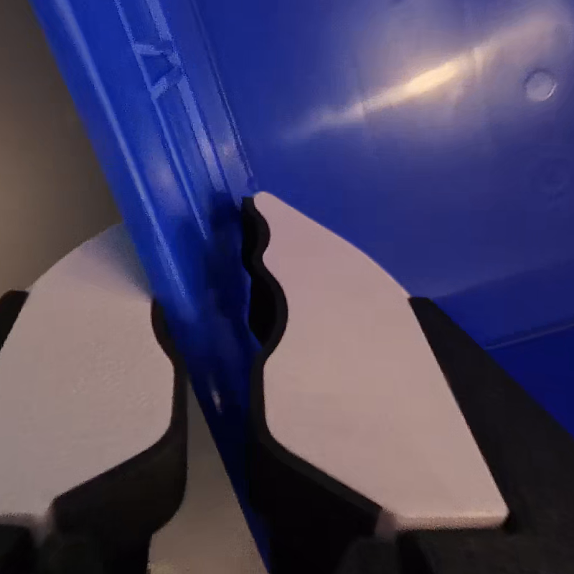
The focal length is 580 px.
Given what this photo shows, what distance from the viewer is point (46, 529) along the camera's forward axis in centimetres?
6.2

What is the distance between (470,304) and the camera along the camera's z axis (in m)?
0.21

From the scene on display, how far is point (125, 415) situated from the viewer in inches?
2.92

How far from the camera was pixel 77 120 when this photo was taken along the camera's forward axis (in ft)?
0.57

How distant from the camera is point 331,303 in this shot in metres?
0.10
